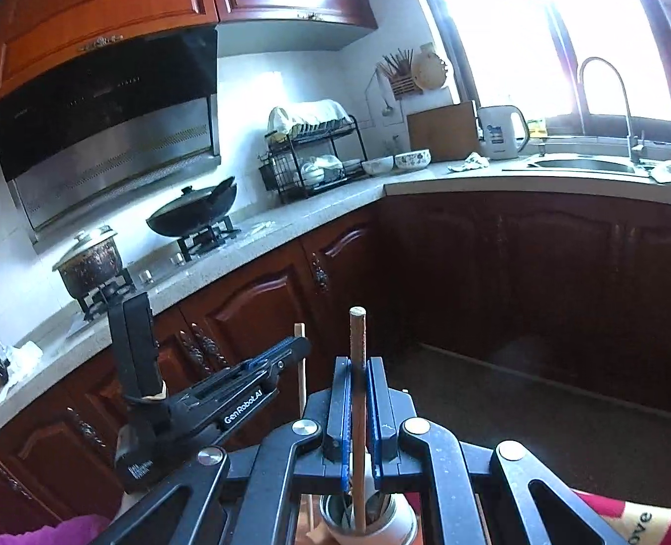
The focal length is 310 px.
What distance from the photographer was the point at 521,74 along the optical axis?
0.965 metres

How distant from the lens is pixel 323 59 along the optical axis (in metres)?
1.460

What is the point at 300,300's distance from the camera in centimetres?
91.5

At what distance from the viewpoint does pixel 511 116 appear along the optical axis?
3.056 ft

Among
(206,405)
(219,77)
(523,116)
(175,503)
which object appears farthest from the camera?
(219,77)

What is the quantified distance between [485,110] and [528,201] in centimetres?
53.8

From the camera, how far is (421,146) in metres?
1.420

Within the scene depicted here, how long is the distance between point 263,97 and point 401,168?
2.489 ft

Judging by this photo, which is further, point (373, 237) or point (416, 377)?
point (416, 377)

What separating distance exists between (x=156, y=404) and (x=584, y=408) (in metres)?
1.189

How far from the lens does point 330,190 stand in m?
1.311

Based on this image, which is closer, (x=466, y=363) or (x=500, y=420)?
(x=500, y=420)

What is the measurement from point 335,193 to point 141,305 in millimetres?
1053

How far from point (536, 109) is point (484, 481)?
1.499 metres

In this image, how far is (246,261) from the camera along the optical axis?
766 millimetres

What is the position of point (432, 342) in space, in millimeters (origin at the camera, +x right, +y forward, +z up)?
(420, 1250, -301)

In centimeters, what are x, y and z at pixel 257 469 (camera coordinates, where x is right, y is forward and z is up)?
(-1.9, 6.0, -4.6)

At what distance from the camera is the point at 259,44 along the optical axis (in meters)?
1.122

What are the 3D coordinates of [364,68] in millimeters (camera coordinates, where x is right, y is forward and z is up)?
(145, 1447, 1164)

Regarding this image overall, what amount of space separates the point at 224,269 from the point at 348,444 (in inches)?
28.23

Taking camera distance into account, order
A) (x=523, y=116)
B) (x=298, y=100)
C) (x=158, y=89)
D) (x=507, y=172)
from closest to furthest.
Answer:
1. (x=507, y=172)
2. (x=158, y=89)
3. (x=523, y=116)
4. (x=298, y=100)

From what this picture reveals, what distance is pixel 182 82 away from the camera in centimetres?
85.0

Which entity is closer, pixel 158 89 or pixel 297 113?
pixel 158 89
